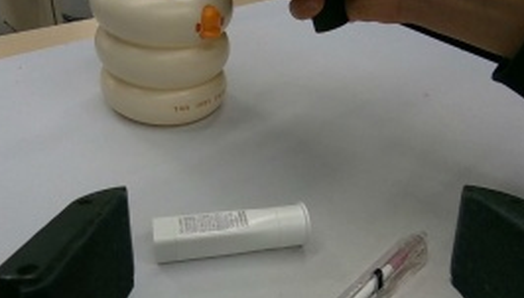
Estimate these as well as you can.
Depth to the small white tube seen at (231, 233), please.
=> 9.2 inches.
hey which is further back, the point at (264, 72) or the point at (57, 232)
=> The point at (264, 72).
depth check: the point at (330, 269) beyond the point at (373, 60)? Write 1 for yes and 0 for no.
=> 0
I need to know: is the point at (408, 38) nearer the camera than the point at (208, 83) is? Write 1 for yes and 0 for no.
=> 0
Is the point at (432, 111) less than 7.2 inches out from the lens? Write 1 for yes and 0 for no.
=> 0
